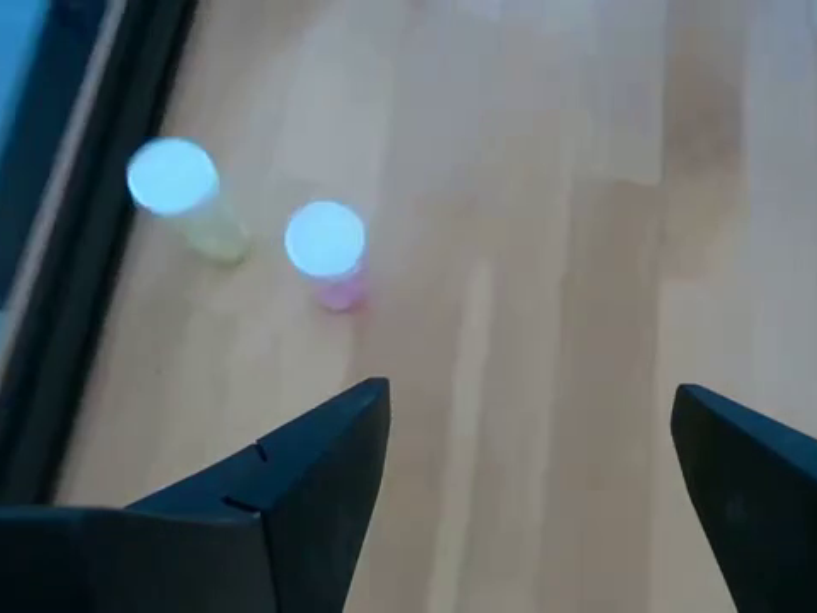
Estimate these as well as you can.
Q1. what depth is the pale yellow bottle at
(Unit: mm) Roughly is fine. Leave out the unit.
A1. 184

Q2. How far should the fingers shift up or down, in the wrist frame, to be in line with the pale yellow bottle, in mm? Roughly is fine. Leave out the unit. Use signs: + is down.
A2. -34

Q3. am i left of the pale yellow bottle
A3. No

